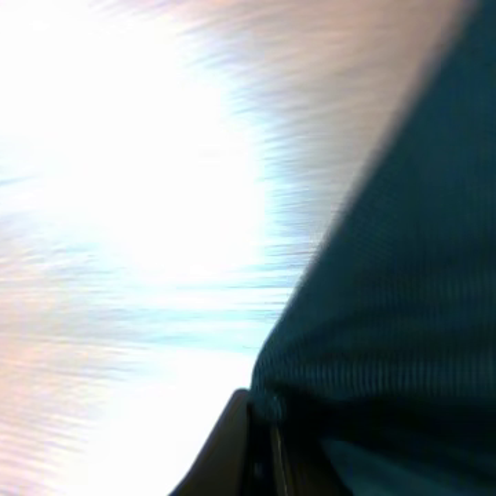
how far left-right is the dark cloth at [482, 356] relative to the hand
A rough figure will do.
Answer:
5 centimetres right
